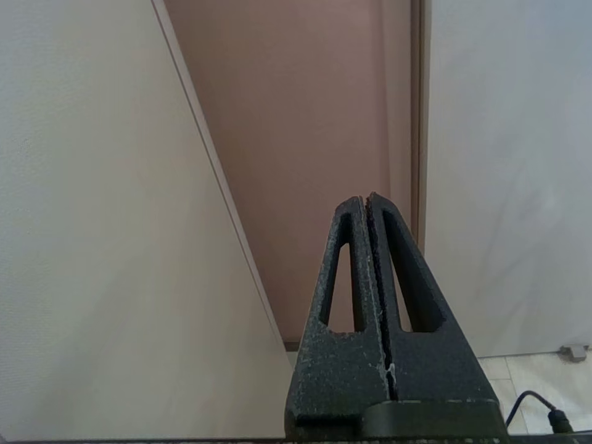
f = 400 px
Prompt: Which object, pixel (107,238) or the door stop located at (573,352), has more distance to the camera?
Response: The more distant is the door stop located at (573,352).

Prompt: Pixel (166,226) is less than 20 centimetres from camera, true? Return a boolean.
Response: false

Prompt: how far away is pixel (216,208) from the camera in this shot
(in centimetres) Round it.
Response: 55 centimetres or so.

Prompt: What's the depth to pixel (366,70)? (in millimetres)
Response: Roughly 540 millimetres.

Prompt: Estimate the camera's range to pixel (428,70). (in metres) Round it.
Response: It's about 0.53 metres away.

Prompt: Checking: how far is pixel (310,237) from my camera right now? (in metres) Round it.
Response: Roughly 0.76 metres.

